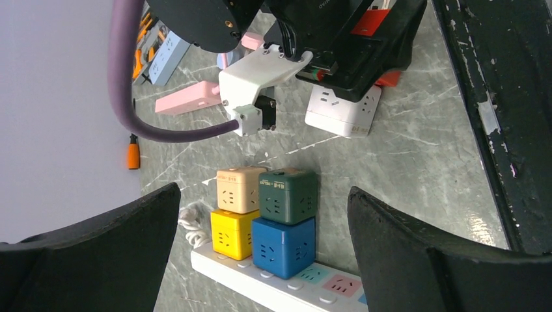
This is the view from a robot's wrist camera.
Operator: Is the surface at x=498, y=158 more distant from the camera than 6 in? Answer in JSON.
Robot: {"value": true}
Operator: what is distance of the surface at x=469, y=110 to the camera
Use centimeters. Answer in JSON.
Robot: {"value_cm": 25.5}
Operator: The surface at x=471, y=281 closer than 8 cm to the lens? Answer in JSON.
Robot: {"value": true}
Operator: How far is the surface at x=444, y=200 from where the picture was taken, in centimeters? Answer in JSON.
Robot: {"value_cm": 26.9}
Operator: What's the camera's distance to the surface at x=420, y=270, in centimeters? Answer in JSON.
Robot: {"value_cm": 7.4}
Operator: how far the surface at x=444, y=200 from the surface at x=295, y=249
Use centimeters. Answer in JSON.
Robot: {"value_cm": 16.6}
